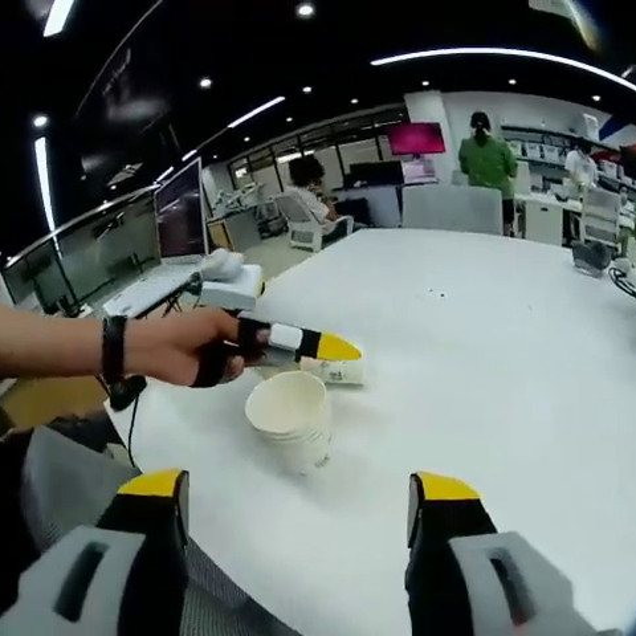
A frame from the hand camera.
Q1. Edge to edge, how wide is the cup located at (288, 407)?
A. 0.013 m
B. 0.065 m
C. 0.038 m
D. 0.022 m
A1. B. 0.065 m

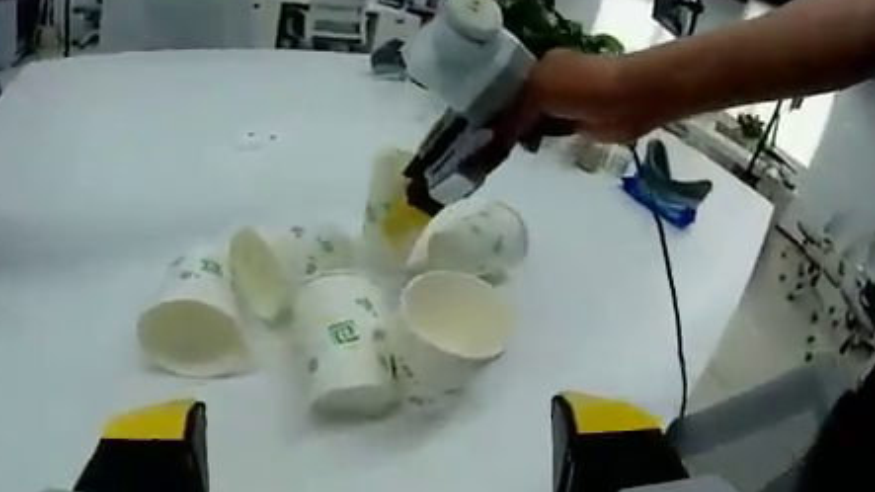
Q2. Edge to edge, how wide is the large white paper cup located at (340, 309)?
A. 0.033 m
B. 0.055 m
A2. B. 0.055 m

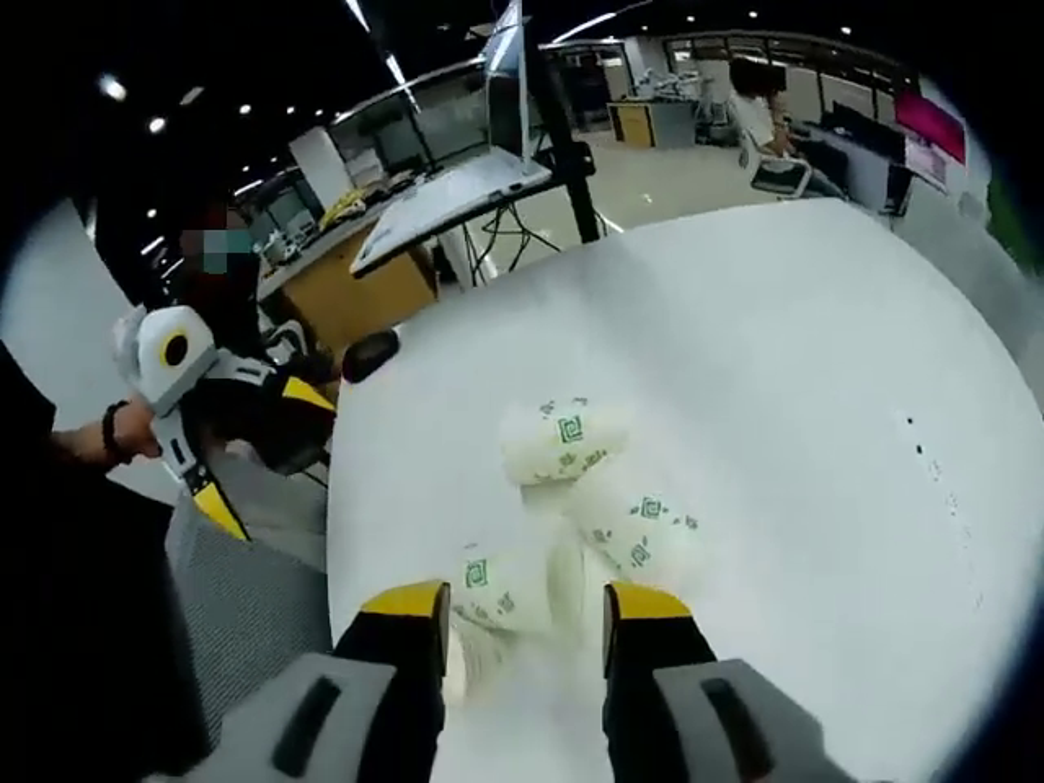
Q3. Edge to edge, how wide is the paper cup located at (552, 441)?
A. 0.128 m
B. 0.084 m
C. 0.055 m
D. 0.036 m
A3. C. 0.055 m

